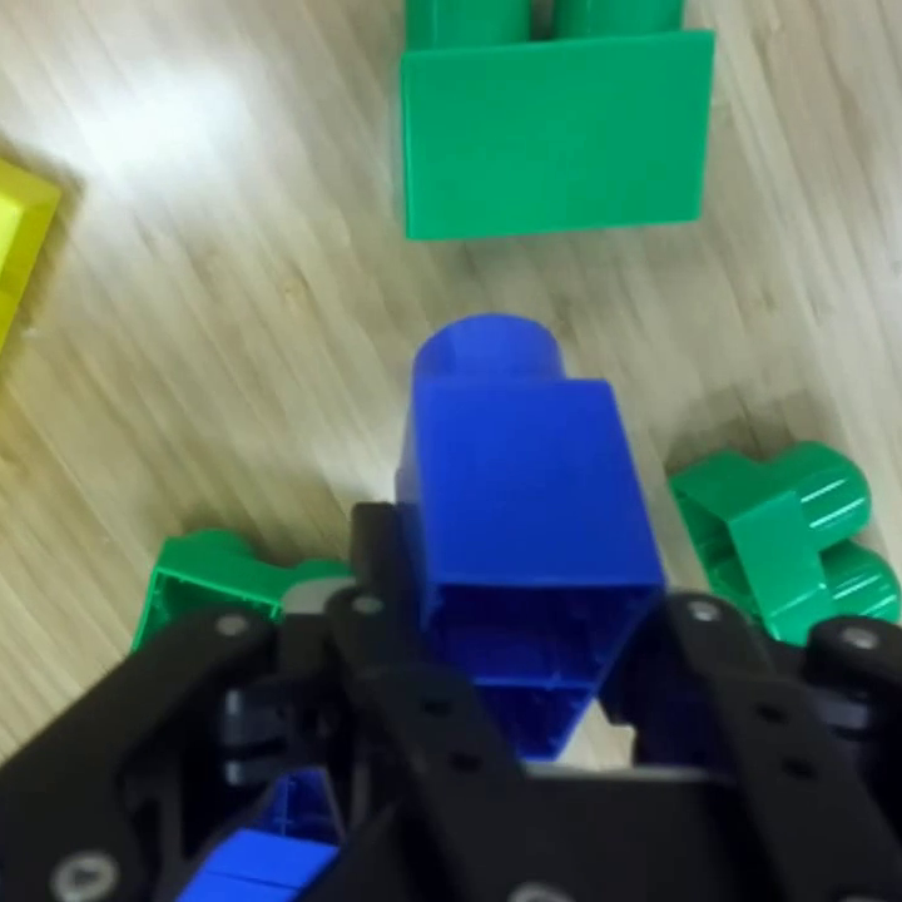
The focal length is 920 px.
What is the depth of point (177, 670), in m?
0.109
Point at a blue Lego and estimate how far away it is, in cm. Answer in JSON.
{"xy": [523, 511], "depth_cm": 13.7}
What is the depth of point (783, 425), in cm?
24.8
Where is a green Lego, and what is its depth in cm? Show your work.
Location: (556, 127)
Opposite edges: (404, 119), (708, 119)
Span in pixels = 708 - 404 = 304 px
True span ≈ 6.3 cm
Depth = focal length · true span / span in pixels = 920 · 6.3 / 304 = 19.1 cm
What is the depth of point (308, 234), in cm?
23.1
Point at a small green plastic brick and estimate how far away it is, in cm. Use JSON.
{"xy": [773, 515], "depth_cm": 22.3}
